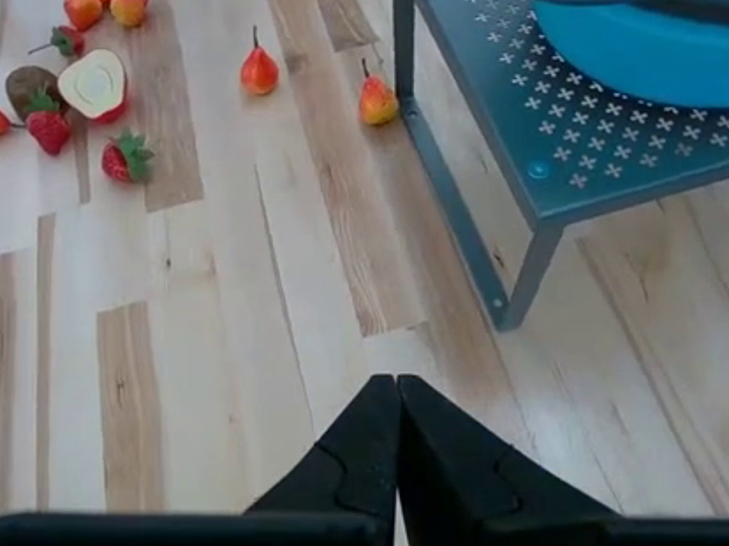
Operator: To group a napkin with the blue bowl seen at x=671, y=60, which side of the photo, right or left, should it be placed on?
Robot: right
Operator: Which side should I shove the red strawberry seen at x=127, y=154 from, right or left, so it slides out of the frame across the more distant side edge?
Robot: left
